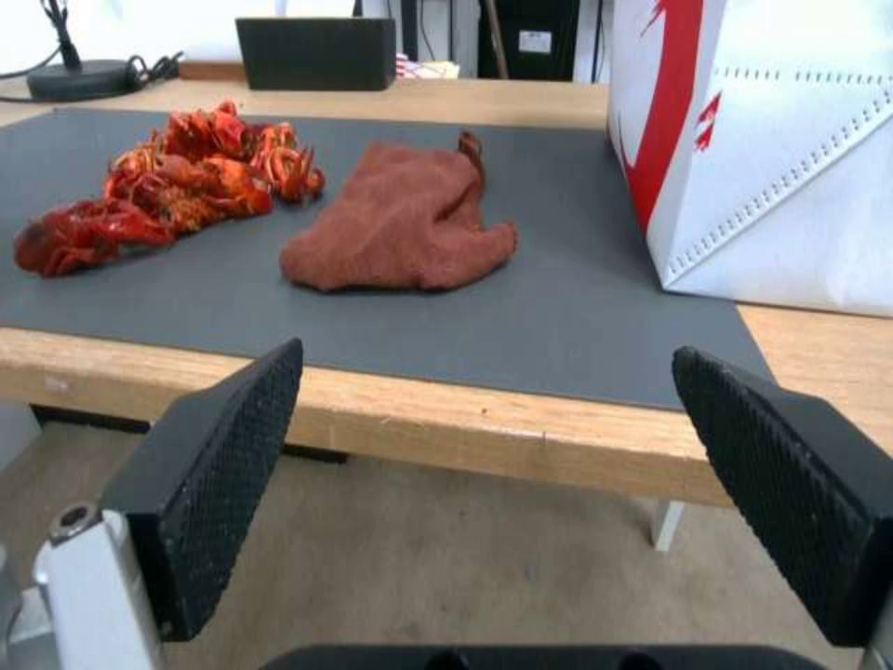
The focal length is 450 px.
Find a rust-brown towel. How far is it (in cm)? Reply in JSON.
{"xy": [401, 226], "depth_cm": 28.5}
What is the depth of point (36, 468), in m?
1.24
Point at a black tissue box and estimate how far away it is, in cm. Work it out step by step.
Location: (289, 54)
Endpoints: (242, 53), (395, 53)
Size in the image = 395 - 242 = 153 px
Real size ≈ 24.7 cm
Depth = focal length · real size / size in the image = 450 · 24.7 / 153 = 72.6 cm
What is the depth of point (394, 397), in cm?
22.3
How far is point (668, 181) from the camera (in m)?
0.28
